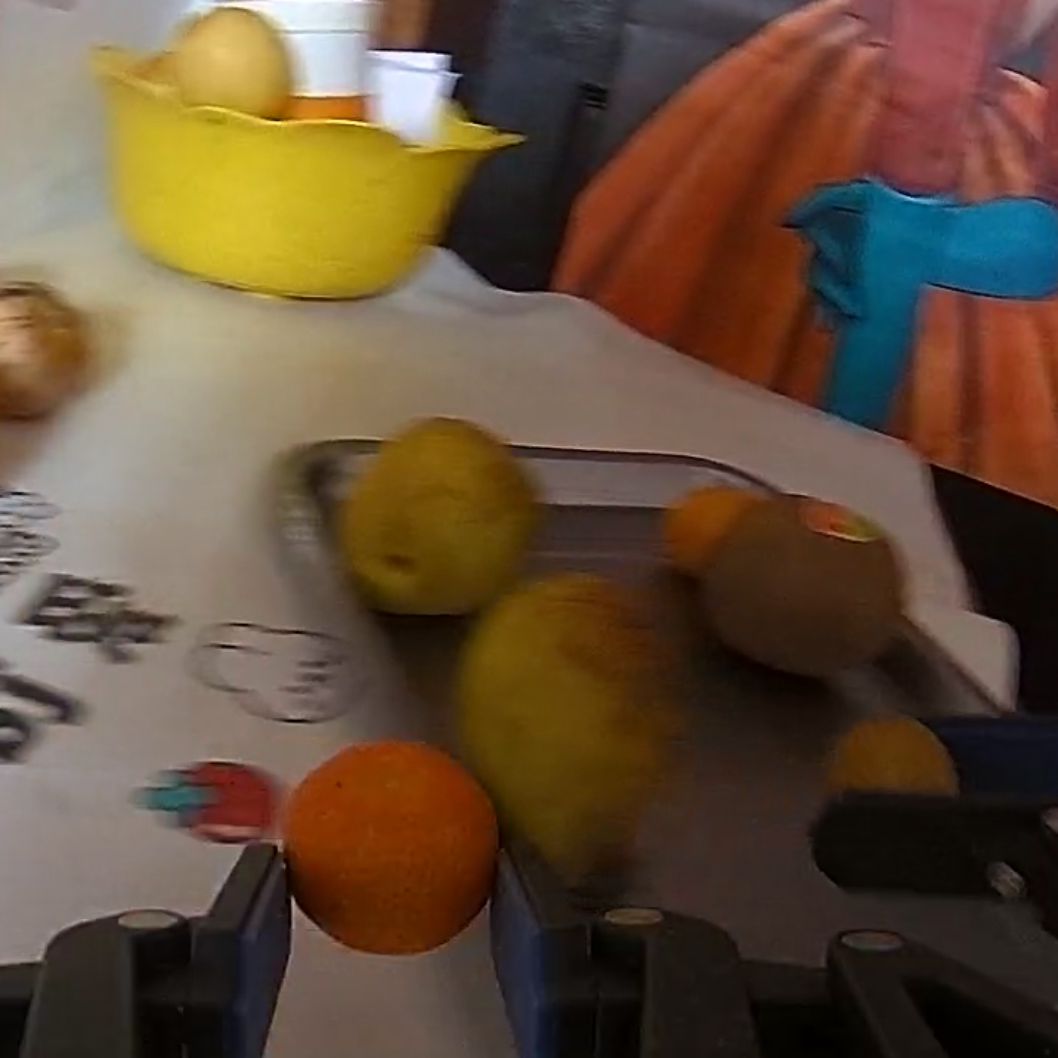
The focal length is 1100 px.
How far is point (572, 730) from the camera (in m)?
0.216
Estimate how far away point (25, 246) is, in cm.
50.9
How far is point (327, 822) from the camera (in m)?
0.144
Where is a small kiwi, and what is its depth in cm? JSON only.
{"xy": [801, 587], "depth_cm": 30.0}
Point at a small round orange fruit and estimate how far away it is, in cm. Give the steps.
Location: (390, 834)
Opposite edges: (390, 742), (390, 955)
Size in the image = 955 - 742 = 213 px
Actual size ≈ 2.9 cm
Depth = focal length · actual size / size in the image = 1100 · 2.9 / 213 = 15.0 cm
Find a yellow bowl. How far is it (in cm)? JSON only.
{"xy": [324, 207], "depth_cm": 46.7}
